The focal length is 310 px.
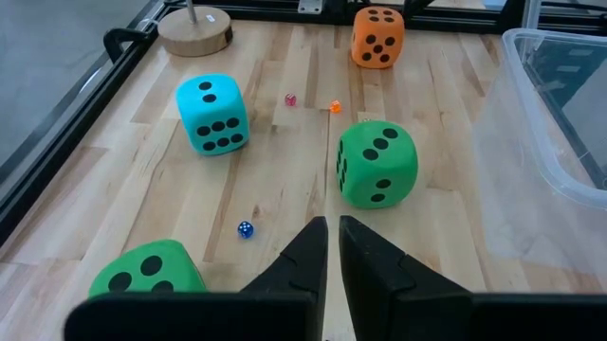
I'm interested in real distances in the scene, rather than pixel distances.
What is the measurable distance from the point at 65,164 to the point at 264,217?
28.8 centimetres

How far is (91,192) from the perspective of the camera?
388 millimetres

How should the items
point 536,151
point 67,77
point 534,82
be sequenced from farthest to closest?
point 67,77
point 534,82
point 536,151

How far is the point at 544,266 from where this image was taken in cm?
33.8

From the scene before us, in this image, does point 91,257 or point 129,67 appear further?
point 129,67

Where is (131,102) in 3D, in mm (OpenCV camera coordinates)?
(-285, -114, 497)

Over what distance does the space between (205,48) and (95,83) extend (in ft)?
0.636

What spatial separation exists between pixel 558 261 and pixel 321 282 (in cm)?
39.2

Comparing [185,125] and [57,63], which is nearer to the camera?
[185,125]

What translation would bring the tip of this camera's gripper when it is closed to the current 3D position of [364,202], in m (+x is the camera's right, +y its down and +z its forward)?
(0.059, 0.016, 0.252)

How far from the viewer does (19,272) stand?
12.78 inches

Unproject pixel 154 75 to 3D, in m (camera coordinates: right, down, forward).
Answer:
(-0.271, -0.174, 0.543)

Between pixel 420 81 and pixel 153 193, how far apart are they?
0.466 m

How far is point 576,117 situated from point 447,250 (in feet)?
1.007

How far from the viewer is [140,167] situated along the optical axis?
41.5 cm

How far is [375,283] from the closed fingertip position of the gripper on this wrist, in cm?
4.2

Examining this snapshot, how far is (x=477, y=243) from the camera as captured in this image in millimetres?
354

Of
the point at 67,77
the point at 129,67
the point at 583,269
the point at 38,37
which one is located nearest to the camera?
the point at 583,269

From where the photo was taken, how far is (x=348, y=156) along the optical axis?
33.8 centimetres

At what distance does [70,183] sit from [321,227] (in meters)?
0.435

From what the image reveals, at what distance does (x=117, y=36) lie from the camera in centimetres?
56.5

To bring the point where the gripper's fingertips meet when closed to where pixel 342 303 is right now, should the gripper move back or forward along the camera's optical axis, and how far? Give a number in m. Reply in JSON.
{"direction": "forward", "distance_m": 0.202}

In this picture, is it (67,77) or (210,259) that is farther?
(67,77)

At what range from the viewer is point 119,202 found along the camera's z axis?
0.381 meters

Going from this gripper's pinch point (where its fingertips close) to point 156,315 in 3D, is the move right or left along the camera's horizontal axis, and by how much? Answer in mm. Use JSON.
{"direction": "left", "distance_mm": 27}

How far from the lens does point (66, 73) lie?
6.595ft

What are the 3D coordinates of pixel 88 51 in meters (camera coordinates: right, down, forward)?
(-1.558, -0.869, 2.175)
